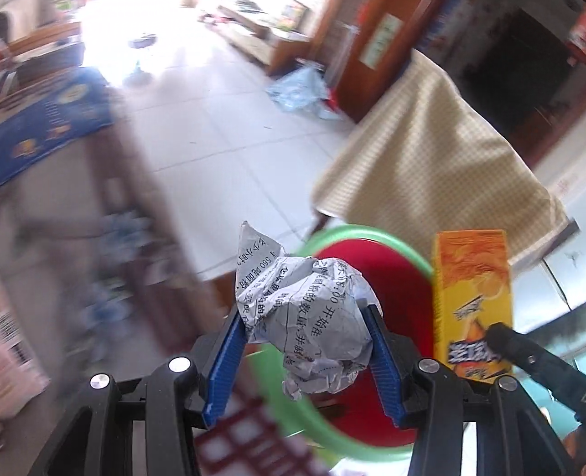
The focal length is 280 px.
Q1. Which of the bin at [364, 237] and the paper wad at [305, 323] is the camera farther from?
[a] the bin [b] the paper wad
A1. a

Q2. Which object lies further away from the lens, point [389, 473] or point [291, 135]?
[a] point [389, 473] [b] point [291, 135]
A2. b

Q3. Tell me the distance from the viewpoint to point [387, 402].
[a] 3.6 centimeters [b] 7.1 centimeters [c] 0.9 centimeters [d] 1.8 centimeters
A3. b

